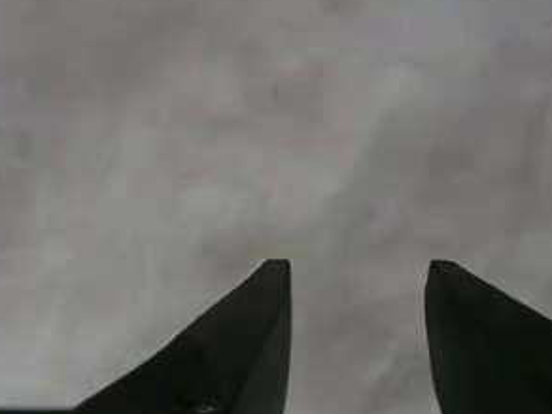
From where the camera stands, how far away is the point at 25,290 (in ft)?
0.587

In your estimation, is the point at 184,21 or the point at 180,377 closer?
the point at 180,377

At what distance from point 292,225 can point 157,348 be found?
0.181ft

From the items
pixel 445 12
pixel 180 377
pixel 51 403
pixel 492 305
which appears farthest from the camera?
pixel 51 403

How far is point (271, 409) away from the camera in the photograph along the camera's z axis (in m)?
0.084

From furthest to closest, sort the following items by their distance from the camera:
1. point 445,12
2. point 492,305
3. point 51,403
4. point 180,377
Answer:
point 51,403 → point 445,12 → point 492,305 → point 180,377

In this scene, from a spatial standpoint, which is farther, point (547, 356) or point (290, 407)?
point (290, 407)

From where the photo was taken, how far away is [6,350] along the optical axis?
186 mm

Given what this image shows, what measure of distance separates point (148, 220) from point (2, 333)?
6.2 centimetres

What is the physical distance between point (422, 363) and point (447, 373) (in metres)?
0.068

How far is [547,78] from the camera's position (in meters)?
0.135

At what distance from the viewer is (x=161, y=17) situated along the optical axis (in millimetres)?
148

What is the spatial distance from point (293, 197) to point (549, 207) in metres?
0.060

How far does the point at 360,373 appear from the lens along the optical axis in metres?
0.162

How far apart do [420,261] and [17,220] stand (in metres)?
0.110

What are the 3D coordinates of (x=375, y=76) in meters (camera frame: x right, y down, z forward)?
(0.023, -0.031, 0.142)

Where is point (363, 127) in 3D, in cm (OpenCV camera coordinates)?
(2.1, -1.9, 14.6)

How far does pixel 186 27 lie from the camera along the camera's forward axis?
14.8 centimetres

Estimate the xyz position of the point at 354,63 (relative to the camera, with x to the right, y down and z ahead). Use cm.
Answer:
(1.8, -3.4, 14.2)

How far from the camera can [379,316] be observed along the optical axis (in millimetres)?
156

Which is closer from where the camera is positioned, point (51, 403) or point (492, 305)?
point (492, 305)

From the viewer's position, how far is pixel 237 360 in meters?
0.070
